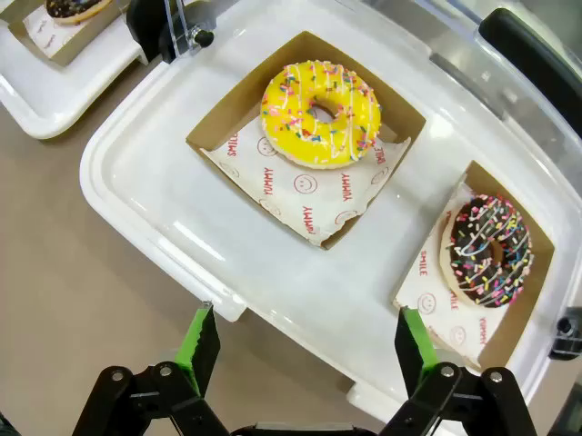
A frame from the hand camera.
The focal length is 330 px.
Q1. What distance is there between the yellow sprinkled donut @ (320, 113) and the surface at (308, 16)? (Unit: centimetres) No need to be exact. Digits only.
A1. 12

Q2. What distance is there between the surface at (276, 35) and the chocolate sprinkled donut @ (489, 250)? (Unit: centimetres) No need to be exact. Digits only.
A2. 26

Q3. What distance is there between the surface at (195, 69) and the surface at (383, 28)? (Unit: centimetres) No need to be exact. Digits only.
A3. 19

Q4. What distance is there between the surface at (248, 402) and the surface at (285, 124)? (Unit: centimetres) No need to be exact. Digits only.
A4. 21

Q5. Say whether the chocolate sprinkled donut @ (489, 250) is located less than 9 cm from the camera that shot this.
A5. No

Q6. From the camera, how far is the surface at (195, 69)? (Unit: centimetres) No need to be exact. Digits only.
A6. 25

